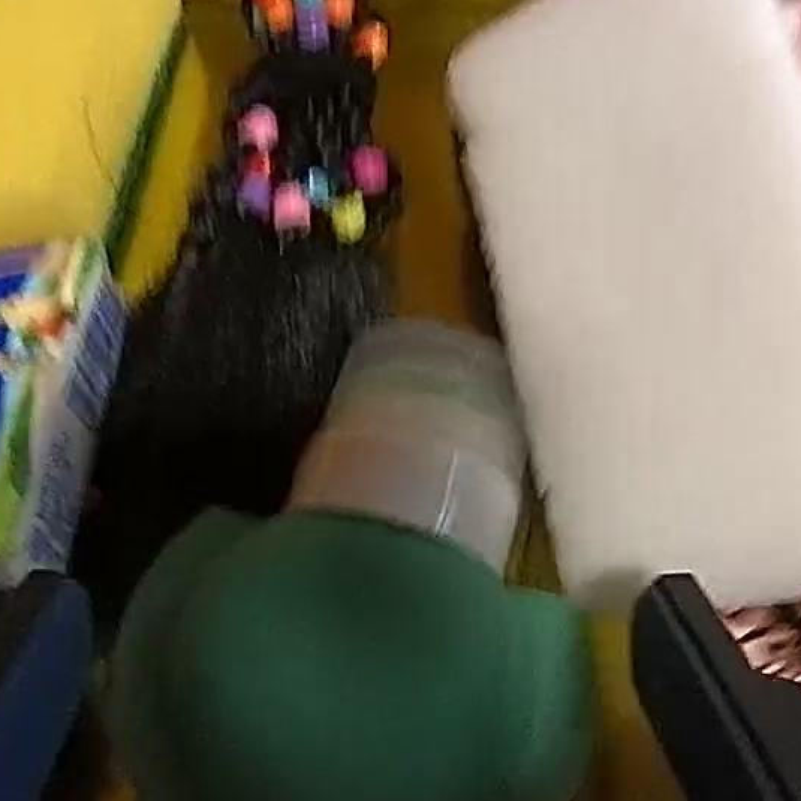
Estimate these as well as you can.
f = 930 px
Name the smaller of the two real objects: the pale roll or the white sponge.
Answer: the pale roll
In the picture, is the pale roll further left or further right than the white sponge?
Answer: left
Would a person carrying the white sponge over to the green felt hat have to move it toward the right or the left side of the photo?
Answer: left
